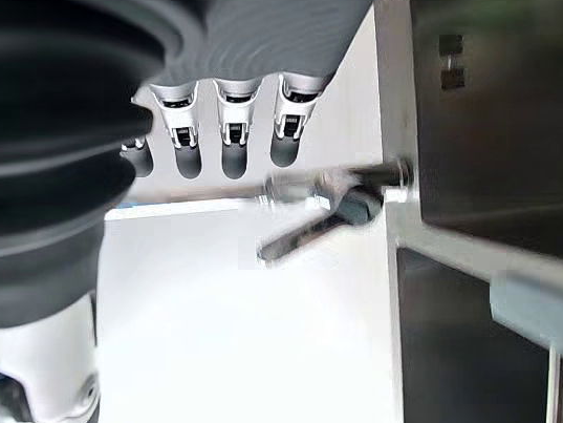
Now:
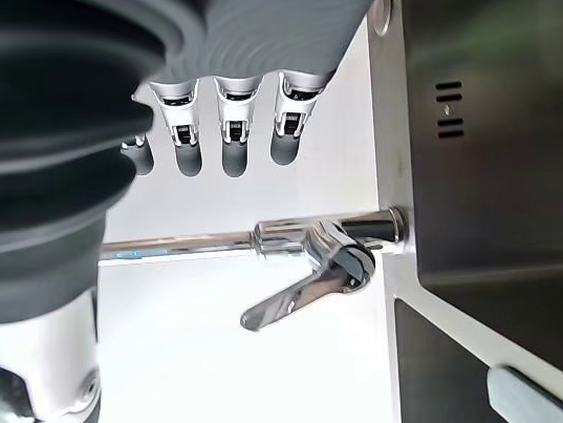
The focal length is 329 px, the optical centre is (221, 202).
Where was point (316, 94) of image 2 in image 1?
on the gripper
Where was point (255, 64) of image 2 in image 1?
on the gripper
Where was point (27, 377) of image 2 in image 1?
on the gripper
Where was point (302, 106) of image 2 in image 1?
on the gripper
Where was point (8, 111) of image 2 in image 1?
on the gripper
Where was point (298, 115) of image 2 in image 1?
on the gripper
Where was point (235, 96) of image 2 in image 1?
on the gripper
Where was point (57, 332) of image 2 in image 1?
on the gripper
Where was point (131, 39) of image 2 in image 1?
on the gripper
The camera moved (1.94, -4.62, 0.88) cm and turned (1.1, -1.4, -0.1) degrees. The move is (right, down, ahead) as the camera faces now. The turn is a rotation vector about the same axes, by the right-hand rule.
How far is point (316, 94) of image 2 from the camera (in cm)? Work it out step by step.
In image 1: it moves with the camera, so can't triangulate
Depth ≈ 14.7 cm
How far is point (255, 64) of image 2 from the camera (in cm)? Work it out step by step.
In image 1: it moves with the camera, so can't triangulate
Depth ≈ 9.3 cm
